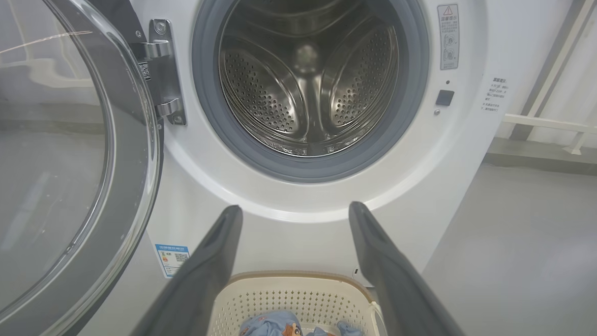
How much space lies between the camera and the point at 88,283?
0.629ft

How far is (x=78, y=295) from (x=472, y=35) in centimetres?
50.0

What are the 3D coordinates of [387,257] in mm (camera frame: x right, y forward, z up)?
(26, 73, -27)

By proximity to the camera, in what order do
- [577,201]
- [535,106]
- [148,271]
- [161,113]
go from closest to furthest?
[161,113], [148,271], [577,201], [535,106]

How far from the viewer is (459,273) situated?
0.644 metres

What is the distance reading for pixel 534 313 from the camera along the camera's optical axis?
0.548m

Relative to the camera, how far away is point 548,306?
1.848 feet

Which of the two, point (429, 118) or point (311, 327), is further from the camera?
point (311, 327)

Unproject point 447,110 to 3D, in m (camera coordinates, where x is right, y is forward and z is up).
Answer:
(0.223, 0.376, 0.086)

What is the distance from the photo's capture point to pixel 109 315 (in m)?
0.482

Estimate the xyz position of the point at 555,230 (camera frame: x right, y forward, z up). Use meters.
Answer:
(0.908, 0.826, -0.220)

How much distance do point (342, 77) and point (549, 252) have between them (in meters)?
0.841

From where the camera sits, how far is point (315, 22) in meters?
0.591

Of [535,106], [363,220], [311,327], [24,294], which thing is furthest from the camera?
[535,106]

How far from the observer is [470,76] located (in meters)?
0.348

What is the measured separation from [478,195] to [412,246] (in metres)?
0.724

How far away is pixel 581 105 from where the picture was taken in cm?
126.5

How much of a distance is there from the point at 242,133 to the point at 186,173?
111 millimetres

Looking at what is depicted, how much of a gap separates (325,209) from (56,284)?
36.8 centimetres

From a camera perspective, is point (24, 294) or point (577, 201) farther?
point (577, 201)

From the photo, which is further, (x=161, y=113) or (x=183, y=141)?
(x=183, y=141)

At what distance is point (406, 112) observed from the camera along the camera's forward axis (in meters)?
0.379

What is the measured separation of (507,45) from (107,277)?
503 millimetres
